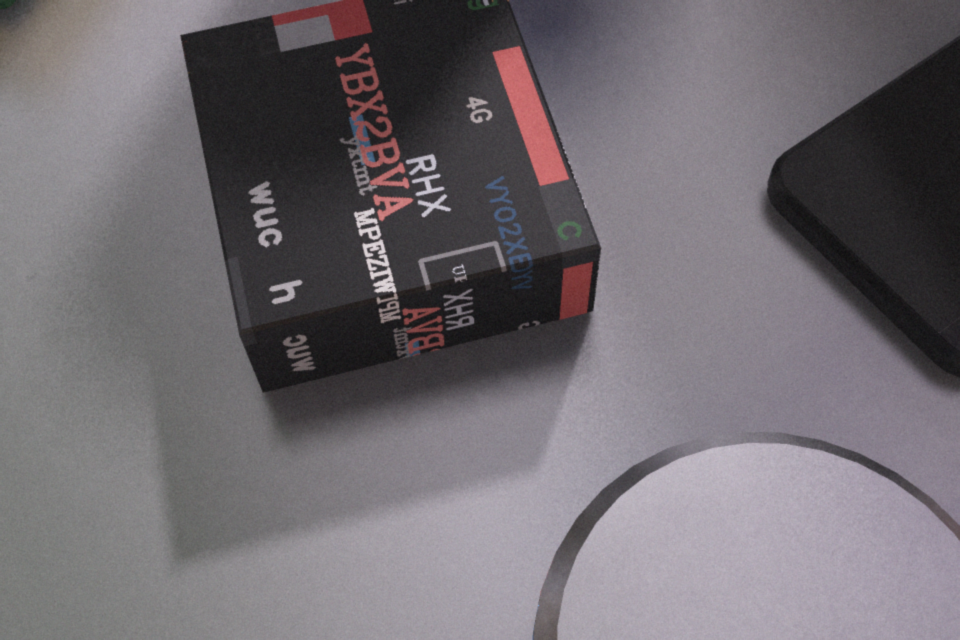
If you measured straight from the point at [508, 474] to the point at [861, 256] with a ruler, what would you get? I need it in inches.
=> 3.7 in.
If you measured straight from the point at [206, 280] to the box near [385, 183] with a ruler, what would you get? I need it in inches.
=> 2.1 in.
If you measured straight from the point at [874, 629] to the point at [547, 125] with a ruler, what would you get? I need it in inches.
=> 4.9 in.
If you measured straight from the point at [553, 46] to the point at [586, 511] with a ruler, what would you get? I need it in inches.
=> 5.6 in.
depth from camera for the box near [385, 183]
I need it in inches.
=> 10.4 in.
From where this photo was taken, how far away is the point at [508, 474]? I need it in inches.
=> 10.3 in.
